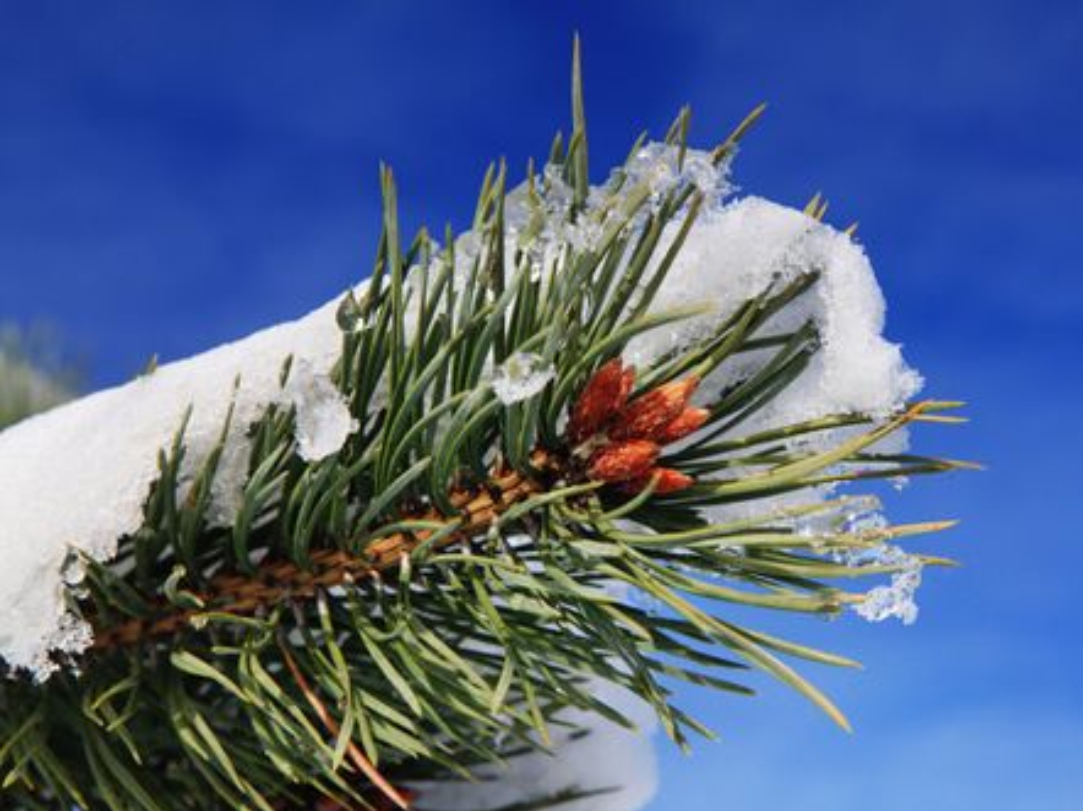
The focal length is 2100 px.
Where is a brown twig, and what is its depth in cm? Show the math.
Pixel: (334, 562)
Opposite edges: (94, 645), (550, 469)
Apparent size = sqrt((550 - 94)^2 + (645 - 469)^2) = 489 px
True size: about 6.5 cm
Distance = focal length * true size / apparent size = 2100 * 6.5 / 489 = 27.9 cm
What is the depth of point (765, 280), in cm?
26.5
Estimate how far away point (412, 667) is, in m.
0.270
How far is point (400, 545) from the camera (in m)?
0.272
